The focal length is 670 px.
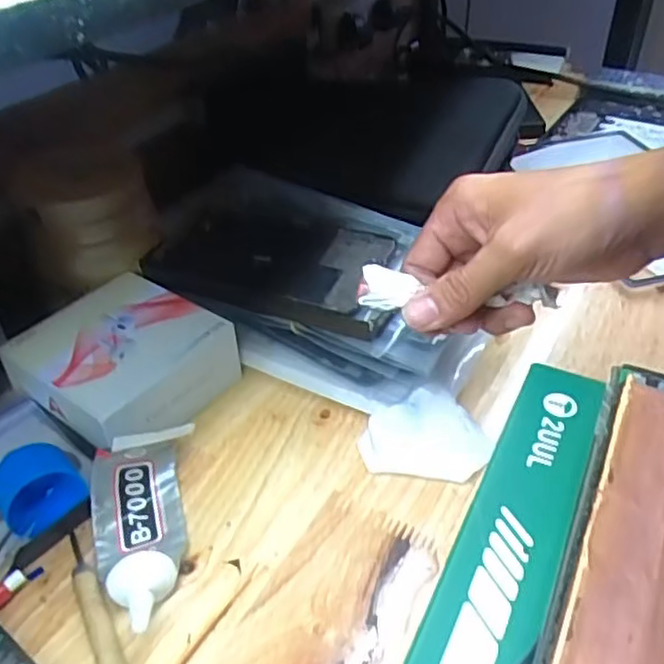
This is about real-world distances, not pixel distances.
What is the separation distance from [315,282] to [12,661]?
24.3 cm

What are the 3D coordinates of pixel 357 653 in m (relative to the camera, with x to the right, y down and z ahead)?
(0.011, 0.142, 0.297)

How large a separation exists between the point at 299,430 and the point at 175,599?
0.119 meters

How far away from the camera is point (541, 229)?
0.292m

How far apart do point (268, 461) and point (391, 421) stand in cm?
7.3

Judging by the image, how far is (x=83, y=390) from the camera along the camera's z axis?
1.177 ft

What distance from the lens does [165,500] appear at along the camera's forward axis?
35.7cm

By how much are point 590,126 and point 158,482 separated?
572mm

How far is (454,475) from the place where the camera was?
367mm

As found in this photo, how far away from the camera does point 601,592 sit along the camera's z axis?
0.174 metres

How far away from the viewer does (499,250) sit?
0.979ft

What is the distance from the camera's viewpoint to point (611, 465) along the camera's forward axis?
203 millimetres

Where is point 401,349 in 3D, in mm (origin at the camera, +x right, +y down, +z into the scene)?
(39, 10, 378)

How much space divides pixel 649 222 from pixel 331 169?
1.385ft

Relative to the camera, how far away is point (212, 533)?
0.345m

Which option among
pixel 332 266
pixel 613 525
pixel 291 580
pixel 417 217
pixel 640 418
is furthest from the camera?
pixel 417 217

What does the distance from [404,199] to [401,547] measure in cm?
24.4

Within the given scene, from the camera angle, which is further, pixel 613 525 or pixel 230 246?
pixel 230 246

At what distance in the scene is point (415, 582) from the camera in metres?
0.324

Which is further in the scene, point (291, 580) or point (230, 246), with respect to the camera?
point (230, 246)

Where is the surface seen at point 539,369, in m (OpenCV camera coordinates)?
(0.093, 0.017, 0.302)

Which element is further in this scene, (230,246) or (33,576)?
(230,246)

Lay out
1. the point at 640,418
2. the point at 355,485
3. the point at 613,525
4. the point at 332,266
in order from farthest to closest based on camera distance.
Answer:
the point at 332,266, the point at 355,485, the point at 640,418, the point at 613,525
